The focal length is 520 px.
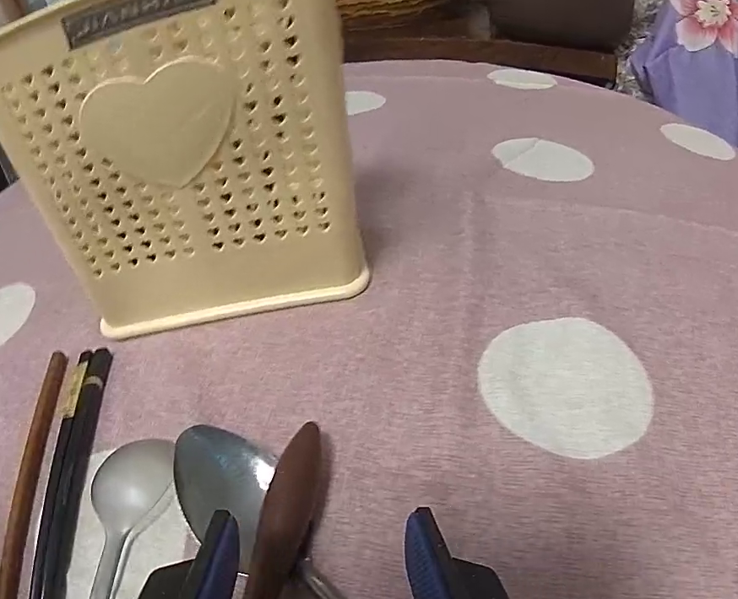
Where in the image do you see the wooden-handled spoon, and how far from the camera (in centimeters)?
(274, 547), 13.5 centimeters

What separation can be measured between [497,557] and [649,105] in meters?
0.470

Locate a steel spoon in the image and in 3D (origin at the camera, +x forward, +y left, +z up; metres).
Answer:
(228, 479), at (0.151, 0.044, -0.056)

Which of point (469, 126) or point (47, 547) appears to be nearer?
point (47, 547)

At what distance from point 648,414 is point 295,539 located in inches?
5.31

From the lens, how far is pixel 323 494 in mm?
159

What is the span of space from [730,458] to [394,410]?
0.132m

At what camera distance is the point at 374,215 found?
0.288 metres

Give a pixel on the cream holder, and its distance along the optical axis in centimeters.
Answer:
[186, 159], 18.1 centimeters

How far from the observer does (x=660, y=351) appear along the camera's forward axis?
7.71 inches

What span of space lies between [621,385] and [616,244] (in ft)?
0.330

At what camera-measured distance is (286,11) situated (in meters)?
0.152

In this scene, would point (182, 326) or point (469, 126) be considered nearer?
point (182, 326)

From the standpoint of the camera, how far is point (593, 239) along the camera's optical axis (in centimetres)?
25.9

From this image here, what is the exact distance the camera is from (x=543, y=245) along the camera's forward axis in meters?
0.256

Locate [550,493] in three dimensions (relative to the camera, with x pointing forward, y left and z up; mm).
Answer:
(152, -60, -60)

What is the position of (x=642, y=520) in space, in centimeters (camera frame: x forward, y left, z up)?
(14.0, -9.1, -6.7)

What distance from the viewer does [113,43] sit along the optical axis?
147mm

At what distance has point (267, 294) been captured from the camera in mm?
231

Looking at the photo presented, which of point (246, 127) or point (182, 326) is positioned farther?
point (182, 326)
